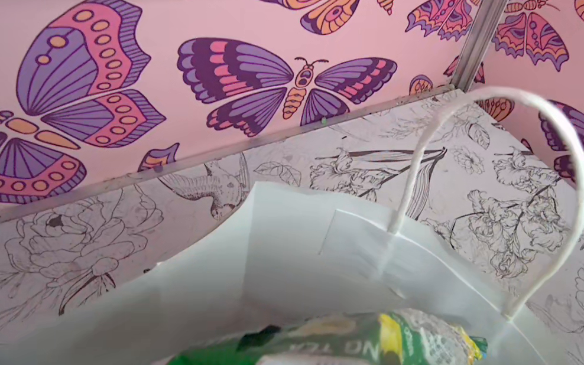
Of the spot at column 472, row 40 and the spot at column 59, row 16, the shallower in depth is the spot at column 59, row 16.
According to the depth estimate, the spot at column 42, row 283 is 47 cm from the camera.
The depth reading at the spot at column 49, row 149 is 50 cm.
